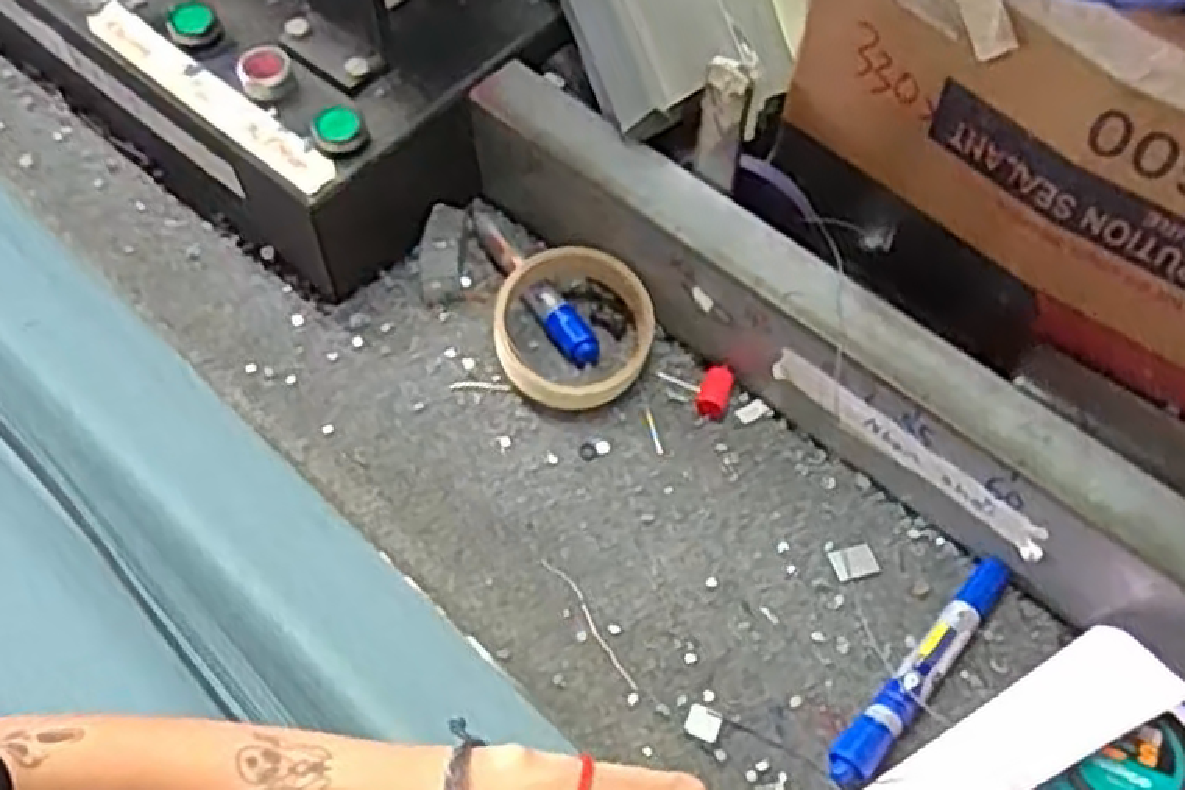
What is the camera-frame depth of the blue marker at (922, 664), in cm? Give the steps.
Edge pixels: (1006, 570), (835, 785)
True size across the view ~ 13.0 cm
Size in pixels = sqrt((1006 - 835)**2 + (785 - 570)**2) = 275 px
Focal length ~ 1080 px
Depth = focal length * true size / size in pixels = 1080 * 13.0 / 275 = 51.1 cm
